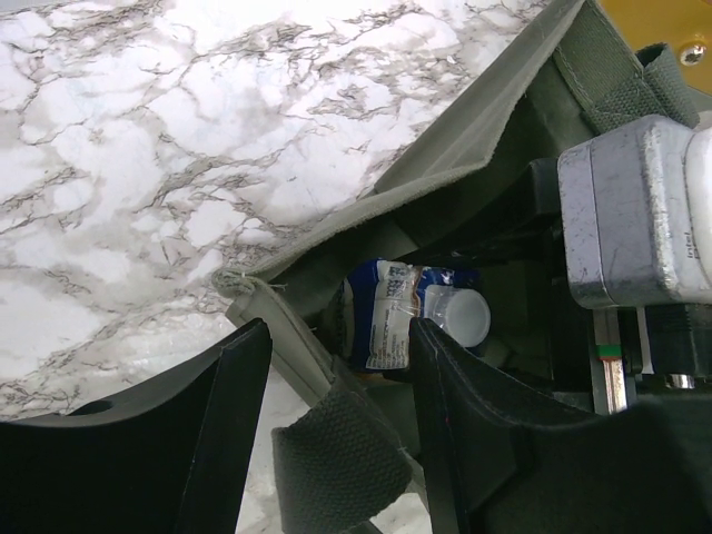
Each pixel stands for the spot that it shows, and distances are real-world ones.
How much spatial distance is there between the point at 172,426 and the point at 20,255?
415mm

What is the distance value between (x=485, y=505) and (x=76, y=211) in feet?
1.458

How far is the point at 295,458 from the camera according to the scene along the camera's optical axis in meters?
0.151

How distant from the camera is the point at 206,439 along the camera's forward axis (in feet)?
0.279

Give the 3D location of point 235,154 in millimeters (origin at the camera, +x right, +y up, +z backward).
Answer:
(-127, 121, -443)

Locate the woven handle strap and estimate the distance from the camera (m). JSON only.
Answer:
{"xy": [339, 468], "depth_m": 0.140}

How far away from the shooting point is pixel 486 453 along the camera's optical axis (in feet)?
0.206

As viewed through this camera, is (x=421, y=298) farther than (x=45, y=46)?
No

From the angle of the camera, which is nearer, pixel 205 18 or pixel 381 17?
pixel 205 18

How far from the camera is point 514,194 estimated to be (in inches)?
6.76

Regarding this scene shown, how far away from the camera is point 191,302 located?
0.413 meters

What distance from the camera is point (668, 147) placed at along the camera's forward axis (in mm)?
99

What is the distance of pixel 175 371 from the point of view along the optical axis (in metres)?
0.095

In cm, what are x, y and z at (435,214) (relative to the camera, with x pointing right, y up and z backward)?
(6.3, 4.9, -36.7)

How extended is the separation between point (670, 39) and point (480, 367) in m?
0.511

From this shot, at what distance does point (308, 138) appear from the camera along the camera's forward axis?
1.525ft

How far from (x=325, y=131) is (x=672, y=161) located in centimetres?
40.8

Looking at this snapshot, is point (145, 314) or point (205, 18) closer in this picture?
point (145, 314)
